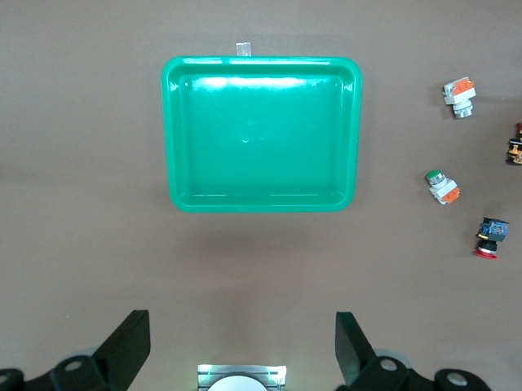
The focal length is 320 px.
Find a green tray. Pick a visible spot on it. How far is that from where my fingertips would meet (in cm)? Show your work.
Where the fingertips would meet: at (243, 318), depth: about 16.4 cm
Green tray: at (262, 129), depth: about 56.9 cm
Forward = object depth - fingertip depth = 56.9 - 16.4 = 40.5 cm
Right of the fingertips: about 0.8 cm
Down from the fingertips: about -18.7 cm
Straight-line distance = sqrt(forward^2 + right^2 + down^2) = sqrt(40.5^2 + 0.8^2 + (-18.7)^2) = 44.6 cm
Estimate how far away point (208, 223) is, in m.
0.61
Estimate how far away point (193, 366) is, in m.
0.70
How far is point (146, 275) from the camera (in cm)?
63.9
